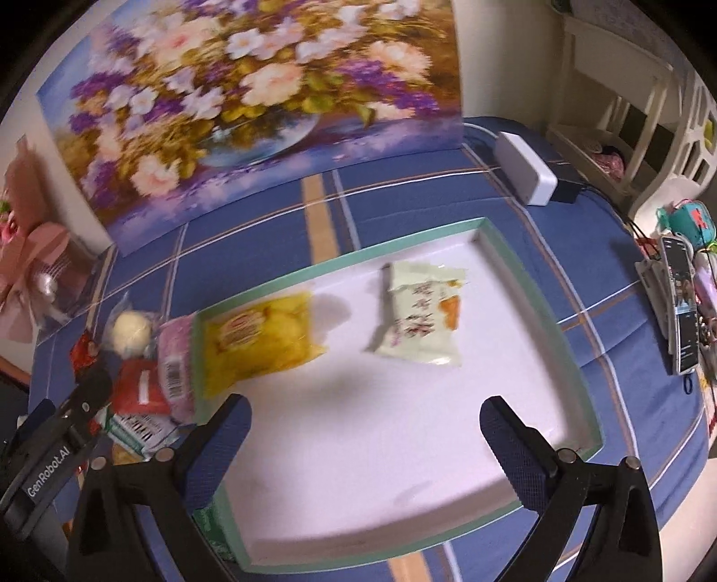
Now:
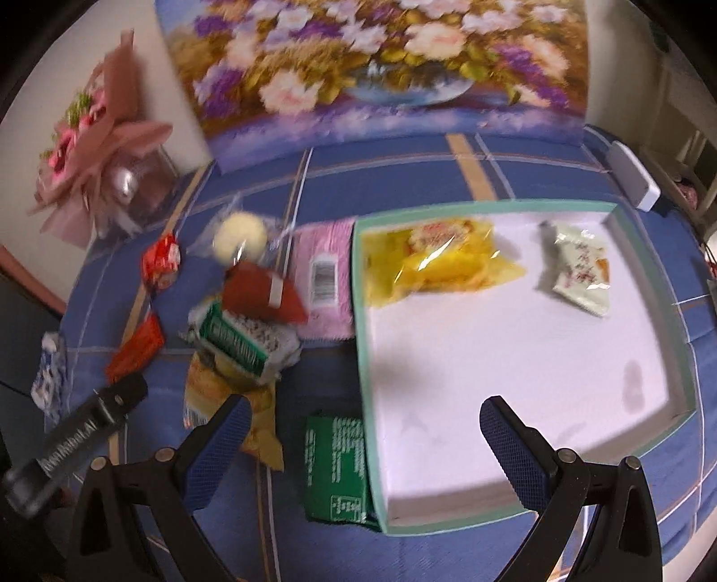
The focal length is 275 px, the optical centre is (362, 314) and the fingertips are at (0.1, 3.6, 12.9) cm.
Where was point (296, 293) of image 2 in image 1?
[160, 389]
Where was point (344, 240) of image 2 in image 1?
[187, 335]
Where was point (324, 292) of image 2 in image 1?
[176, 387]
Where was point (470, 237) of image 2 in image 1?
[266, 326]
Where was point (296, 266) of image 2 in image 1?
[159, 364]
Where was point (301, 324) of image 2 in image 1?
[168, 413]
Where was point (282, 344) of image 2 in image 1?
[156, 432]
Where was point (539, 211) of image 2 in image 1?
[376, 256]
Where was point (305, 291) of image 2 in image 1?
[164, 387]
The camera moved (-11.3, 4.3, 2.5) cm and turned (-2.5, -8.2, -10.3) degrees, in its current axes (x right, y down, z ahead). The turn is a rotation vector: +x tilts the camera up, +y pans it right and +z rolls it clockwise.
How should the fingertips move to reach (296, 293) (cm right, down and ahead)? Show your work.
Same point in image 1: (160, 389)
Lens distortion: too large to triangulate
Estimated depth: about 19.1 cm
Right of the camera = (x - centre x) * depth / focal length = (296 - 362) * 19.1 / 275 = -4.6 cm
Down from the camera = (y - centre y) * depth / focal length = (293 - 314) * 19.1 / 275 = -1.5 cm
From the fingertips = (right, down, depth) - fingertips = (-4.6, -1.5, 19.1) - (0.1, 3.6, 12.9) = (-4.7, -5.1, 6.2) cm
Between the fingers? no
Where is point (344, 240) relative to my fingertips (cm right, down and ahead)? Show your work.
Same point in image 1: (187, 335)
Lens distortion: too large to triangulate
Estimated depth: about 20.9 cm
Right of the camera: about -1.4 cm
Down from the camera: about -5.8 cm
From the fingertips = (right, down, depth) - fingertips = (-1.4, -5.8, 20.9) - (0.1, 3.6, 12.9) = (-1.5, -9.4, 8.0) cm
Between the fingers? no
